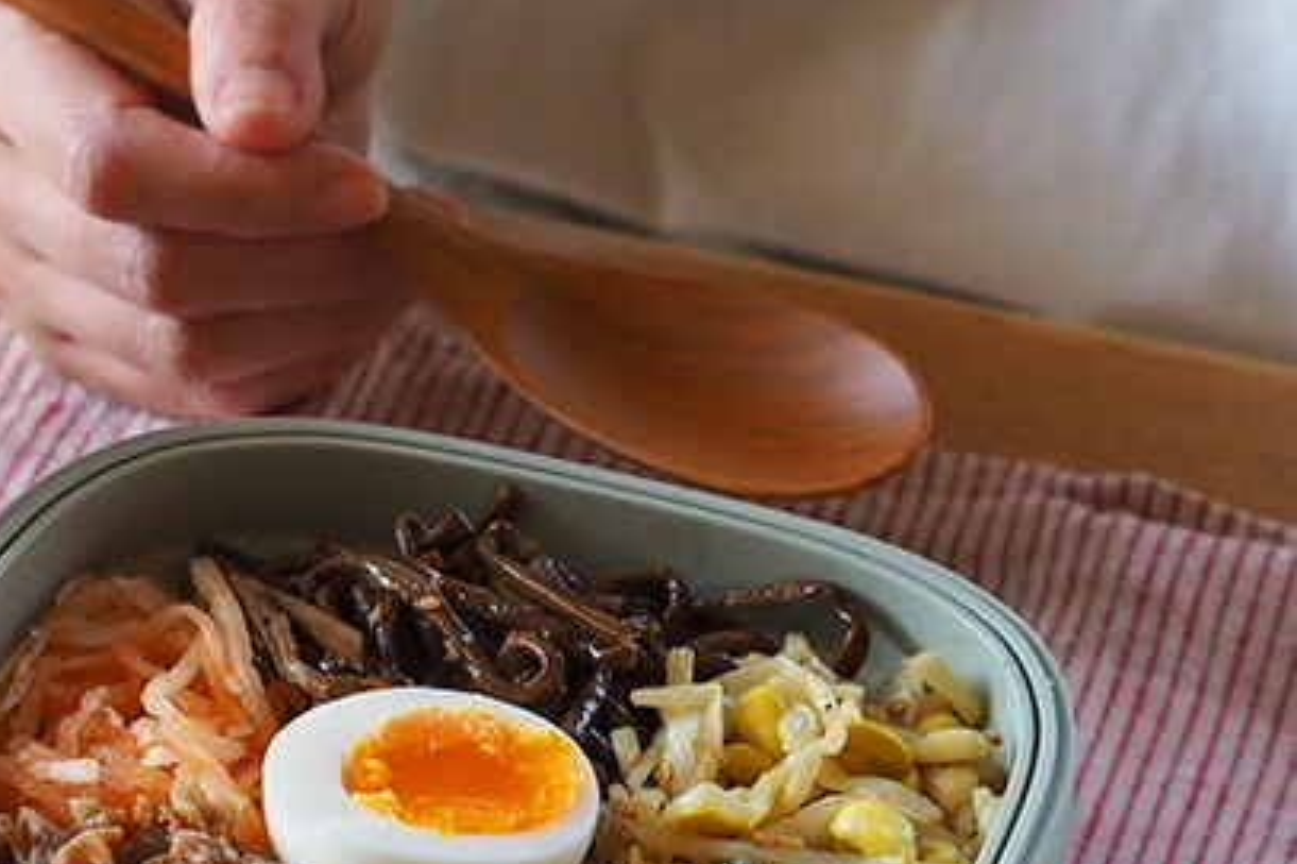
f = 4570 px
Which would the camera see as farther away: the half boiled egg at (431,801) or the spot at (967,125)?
The spot at (967,125).

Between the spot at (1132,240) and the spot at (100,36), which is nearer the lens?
The spot at (100,36).

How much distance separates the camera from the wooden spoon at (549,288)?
About 30.4 in.

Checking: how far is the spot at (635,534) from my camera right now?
About 28.3 in.

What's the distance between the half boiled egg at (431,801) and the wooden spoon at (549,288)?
About 5.5 in.

